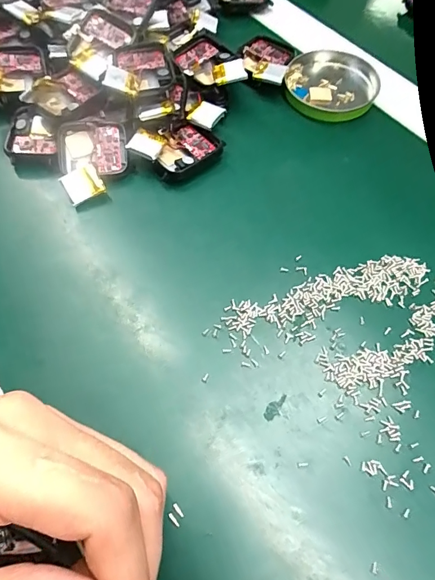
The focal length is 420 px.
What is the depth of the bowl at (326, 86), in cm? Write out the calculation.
Opposite edges: (284, 85), (380, 85)
Physical size ≈ 7.0 cm
Size in the image = 380 - 284 = 96 px
Depth = focal length * physical size / size in the image = 420 * 7.0 / 96 = 30.6 cm
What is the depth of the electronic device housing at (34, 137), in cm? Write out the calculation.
Opposite edges: (31, 105), (31, 176)
Physical size ≈ 4.6 cm
Size in the image = 176 - 105 = 71 px
Depth = focal length * physical size / size in the image = 420 * 4.6 / 71 = 27.2 cm
